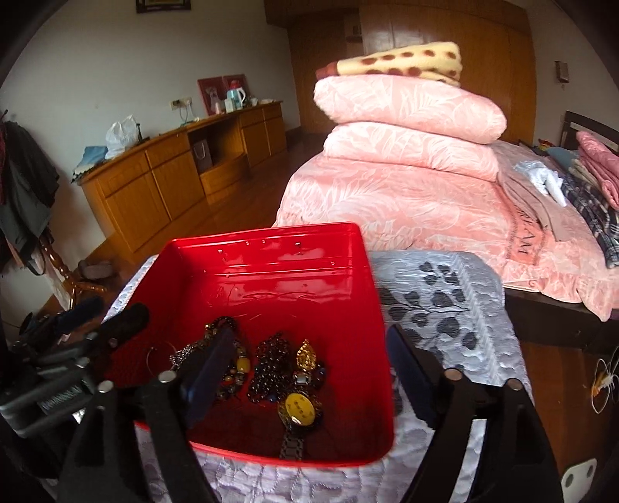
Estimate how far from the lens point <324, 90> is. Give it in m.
0.648

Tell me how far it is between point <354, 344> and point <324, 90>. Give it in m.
0.789

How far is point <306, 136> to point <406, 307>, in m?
3.829

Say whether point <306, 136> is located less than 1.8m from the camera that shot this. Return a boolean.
False

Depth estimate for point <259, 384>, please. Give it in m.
0.187

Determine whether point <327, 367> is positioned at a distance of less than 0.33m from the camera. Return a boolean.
True

